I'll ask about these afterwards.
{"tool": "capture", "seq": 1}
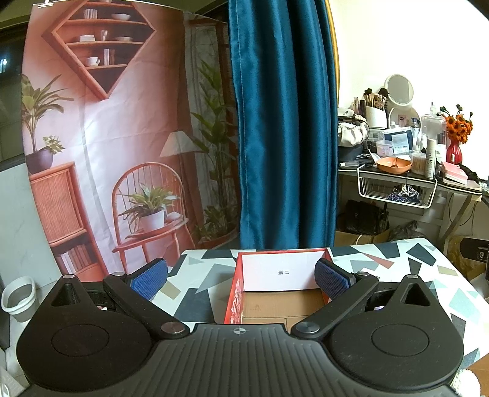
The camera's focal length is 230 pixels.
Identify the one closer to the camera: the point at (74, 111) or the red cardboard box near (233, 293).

The red cardboard box near (233, 293)

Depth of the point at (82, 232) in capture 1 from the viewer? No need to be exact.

About 810 millimetres

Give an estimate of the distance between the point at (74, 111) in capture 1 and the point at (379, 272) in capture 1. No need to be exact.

About 1274 millimetres

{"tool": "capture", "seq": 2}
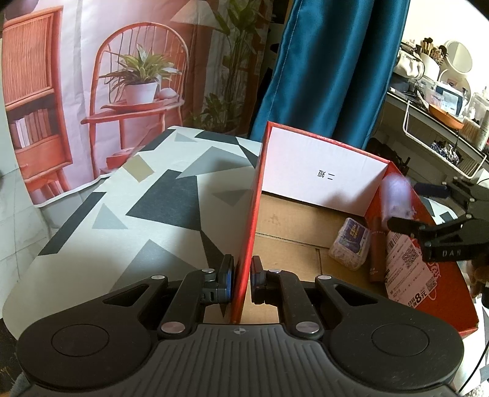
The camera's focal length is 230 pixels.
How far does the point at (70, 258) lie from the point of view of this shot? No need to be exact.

About 221 millimetres

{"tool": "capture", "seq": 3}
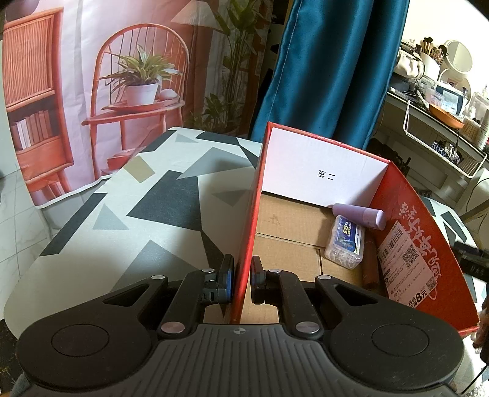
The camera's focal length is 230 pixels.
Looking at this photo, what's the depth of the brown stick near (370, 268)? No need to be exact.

About 273 millimetres

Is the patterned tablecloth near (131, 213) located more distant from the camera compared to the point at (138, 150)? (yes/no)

No

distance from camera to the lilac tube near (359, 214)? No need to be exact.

About 320 millimetres

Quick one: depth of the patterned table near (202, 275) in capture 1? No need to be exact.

About 695 millimetres

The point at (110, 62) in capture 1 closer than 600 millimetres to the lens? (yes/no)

No

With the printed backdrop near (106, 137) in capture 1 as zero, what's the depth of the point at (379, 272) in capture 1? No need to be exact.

About -238 millimetres

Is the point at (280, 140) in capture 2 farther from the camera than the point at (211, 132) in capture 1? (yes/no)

No

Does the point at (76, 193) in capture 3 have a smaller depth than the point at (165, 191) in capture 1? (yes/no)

Yes

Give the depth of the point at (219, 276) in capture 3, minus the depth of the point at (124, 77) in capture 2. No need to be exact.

-557 millimetres

